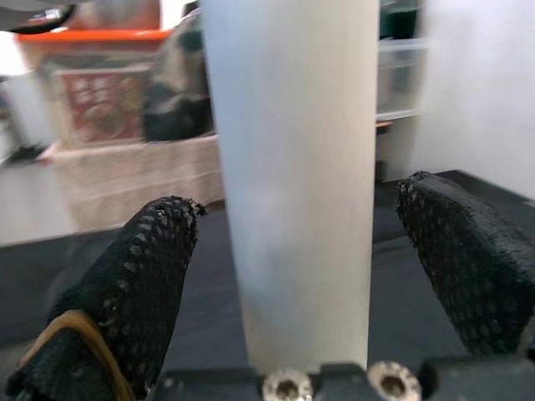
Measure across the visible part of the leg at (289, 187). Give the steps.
True size: about 3.4 cm
Endpoints: (225, 187), (373, 187)
Size in pixels = 373 - 225 = 148 px
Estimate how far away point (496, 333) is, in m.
0.062
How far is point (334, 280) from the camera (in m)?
0.079
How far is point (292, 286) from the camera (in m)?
0.080
